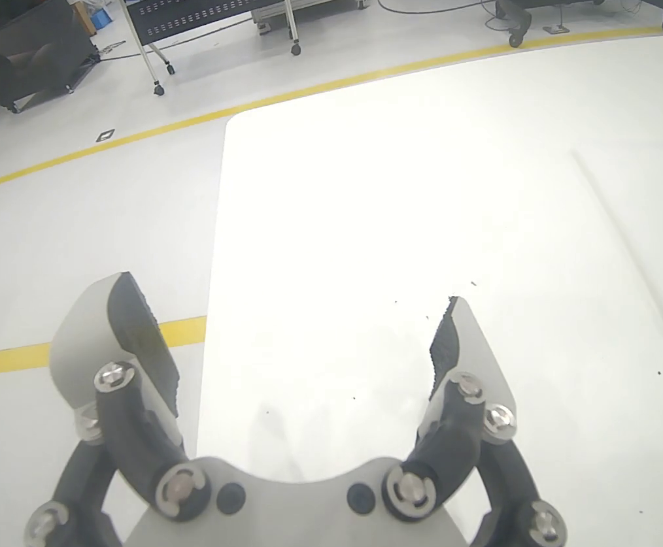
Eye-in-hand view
[INFO] 3D distance between point (480, 151) and point (426, 192) (inches): 3.3
[INFO] estimated depth of point (8, 376) (inches): 41.1
[INFO] viewer distance to point (363, 262) (inches): 11.1
[INFO] point (557, 317) z distance from camera (inches): 9.3
